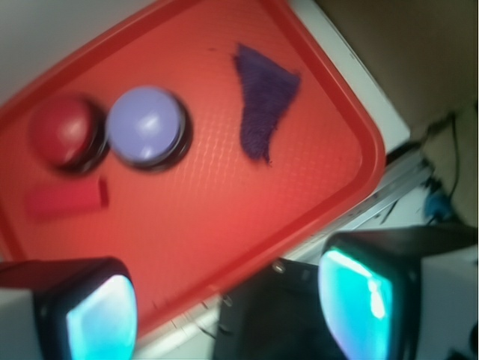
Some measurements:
Q1. will need to grip the lavender button at <145, 121>, how wide is it
(in millimeters) Roughly is fine. Answer in a sentence.
A1. I'd put it at 73 mm.

Q2. camera to the lavender button at <145, 121> distance pls
(in millimeters) Roughly is fine. Tell me briefly.
A2. Depth: 231 mm.

